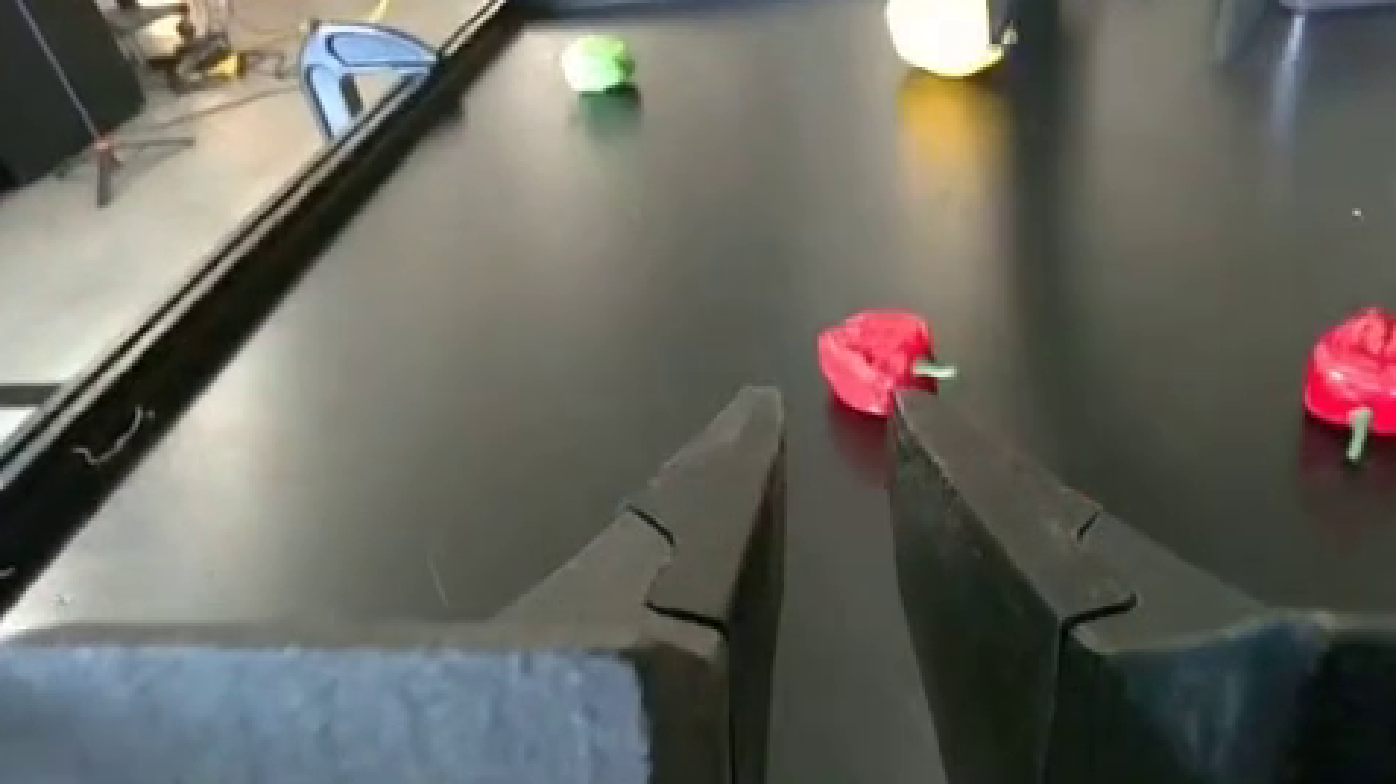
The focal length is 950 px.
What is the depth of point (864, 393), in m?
0.286
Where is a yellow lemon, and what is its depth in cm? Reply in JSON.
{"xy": [943, 45], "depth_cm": 47.6}
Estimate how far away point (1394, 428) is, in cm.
25.0
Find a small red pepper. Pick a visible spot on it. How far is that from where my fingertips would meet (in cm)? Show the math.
Where the fingertips would meet: pixel (846, 440), depth ≈ 11.0 cm
Small red pepper: pixel (879, 343), depth ≈ 28.7 cm
Ahead = object depth − fingertip depth = 28.7 − 11.0 = 17.7 cm
Right of the fingertips ≈ 2.6 cm
Down from the fingertips ≈ 0.2 cm
Straight-line distance = √(ahead² + right² + down²) = √(17.7² + 2.6² + 0.2²) = 17.9 cm
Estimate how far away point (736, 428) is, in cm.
9.2
